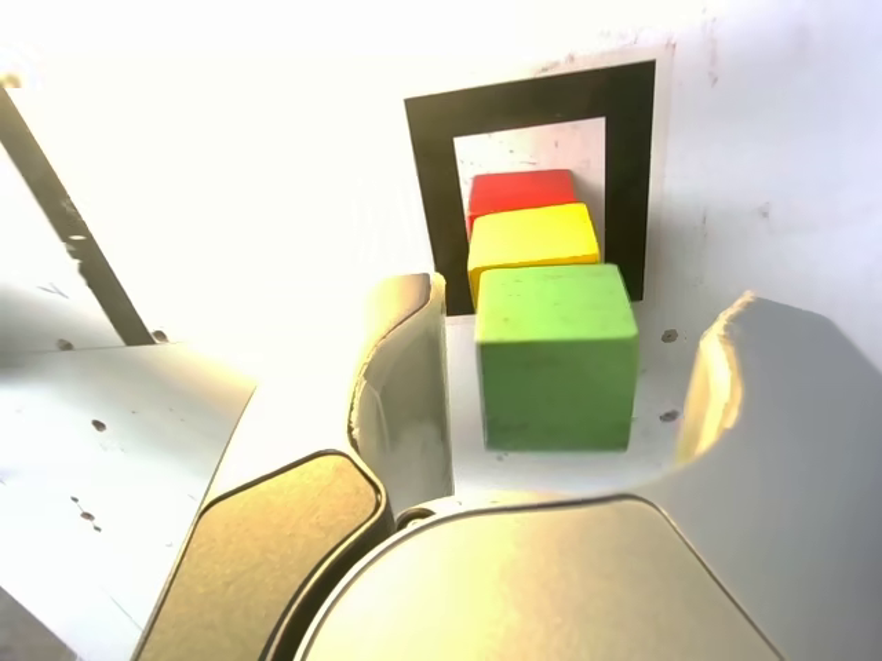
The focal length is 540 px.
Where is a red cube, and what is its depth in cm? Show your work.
Pixel: (506, 192)
Endpoints: (469, 207), (571, 174)
Apparent span = √((571 − 469)² + (207 − 174)²) = 107 px
Actual span ≈ 4.6 cm
Depth = focal length × actual span ÷ apparent span = 540 × 4.6 ÷ 107 = 23.2 cm
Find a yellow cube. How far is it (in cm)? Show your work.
Pixel: (549, 234)
Endpoints: (467, 265), (590, 220)
Apparent span = √((590 − 467)² + (265 − 220)²) = 131 px
Actual span ≈ 4.6 cm
Depth = focal length × actual span ÷ apparent span = 540 × 4.6 ÷ 131 = 19.0 cm
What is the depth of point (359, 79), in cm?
21.5
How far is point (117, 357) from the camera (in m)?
0.319
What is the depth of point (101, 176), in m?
0.252
